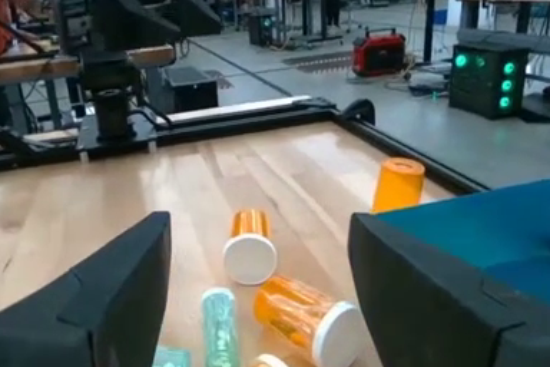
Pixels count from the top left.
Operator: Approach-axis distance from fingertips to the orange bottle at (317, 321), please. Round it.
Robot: The remaining forward travel before the fingers are even with the orange bottle at (317, 321) is 6 inches.
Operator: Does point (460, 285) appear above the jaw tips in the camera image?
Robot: No.
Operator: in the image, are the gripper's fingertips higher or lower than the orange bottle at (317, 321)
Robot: In the image, the gripper's fingertips appear higher than the orange bottle at (317, 321).
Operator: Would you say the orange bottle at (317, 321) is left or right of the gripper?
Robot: Relative to the gripper, the orange bottle at (317, 321) is on the right.
